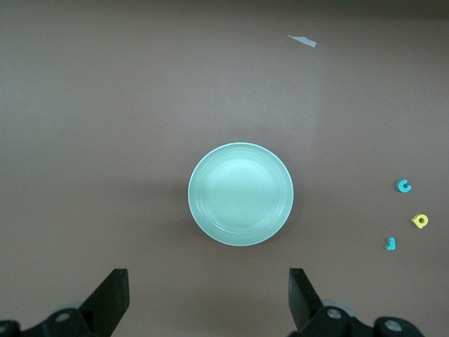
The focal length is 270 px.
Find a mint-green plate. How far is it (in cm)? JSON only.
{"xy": [240, 185], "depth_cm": 53.0}
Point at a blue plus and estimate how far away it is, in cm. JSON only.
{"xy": [403, 187], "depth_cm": 52.5}
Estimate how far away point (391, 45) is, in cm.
50.1
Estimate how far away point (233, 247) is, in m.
0.549
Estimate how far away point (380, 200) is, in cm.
53.3
